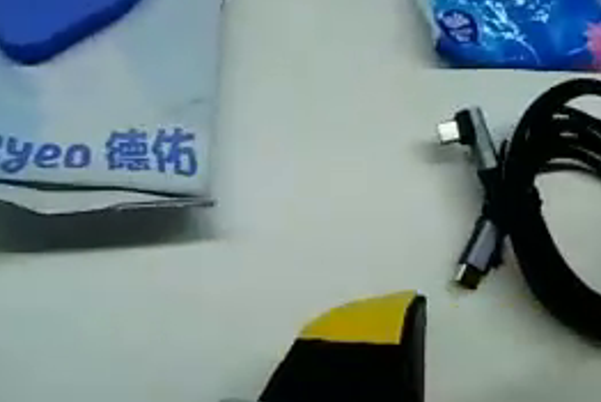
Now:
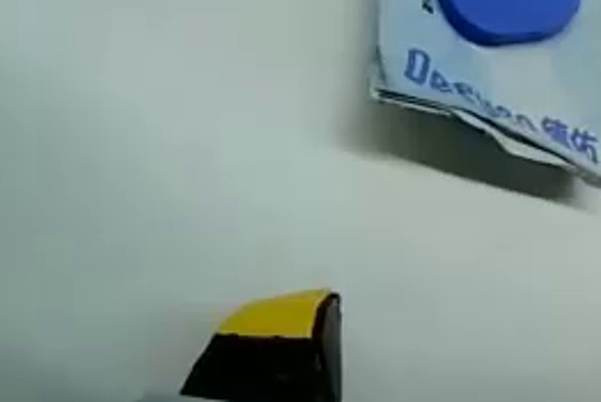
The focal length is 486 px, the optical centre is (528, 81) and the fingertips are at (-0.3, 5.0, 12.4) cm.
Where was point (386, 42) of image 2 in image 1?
out of view
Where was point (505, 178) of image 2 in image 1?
[89, 236]
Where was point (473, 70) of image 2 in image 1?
[12, 109]
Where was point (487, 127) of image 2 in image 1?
[10, 191]
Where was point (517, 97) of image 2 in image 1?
[72, 123]
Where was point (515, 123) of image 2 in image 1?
[58, 166]
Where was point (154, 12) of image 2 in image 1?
out of view
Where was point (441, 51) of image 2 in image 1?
out of view
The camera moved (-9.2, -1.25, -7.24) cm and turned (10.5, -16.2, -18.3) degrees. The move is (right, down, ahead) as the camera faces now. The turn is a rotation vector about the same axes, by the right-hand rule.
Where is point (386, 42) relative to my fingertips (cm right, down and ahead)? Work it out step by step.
Same point in image 1: out of view, so can't triangulate
Depth by eye ≈ 15.7 cm
Right of the camera = (x − centre x) × depth / focal length = (386 − 528) × 15.7 / 486 = -4.6 cm
Down from the camera = (y − centre y) × depth / focal length = (42 − 81) × 15.7 / 486 = -1.3 cm
Offset = (right, down, depth) − fingertips = (-4.6, -1.3, 15.7) − (-0.3, 5.0, 12.4) = (-4.3, -6.3, 3.3) cm
Between the fingers? no
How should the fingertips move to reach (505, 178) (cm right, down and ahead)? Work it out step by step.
Same point in image 1: (89, 236)
Lens distortion: too large to triangulate
Depth by eye ≈ 18.4 cm
Right of the camera = (x − centre x) × depth / focal length = (505 − 528) × 18.4 / 486 = -0.9 cm
Down from the camera = (y − centre y) × depth / focal length = (178 − 81) × 18.4 / 486 = 3.7 cm
Offset = (right, down, depth) − fingertips = (-0.9, 3.7, 18.4) − (-0.3, 5.0, 12.4) = (-0.6, -1.3, 6.0) cm
Between the fingers? no
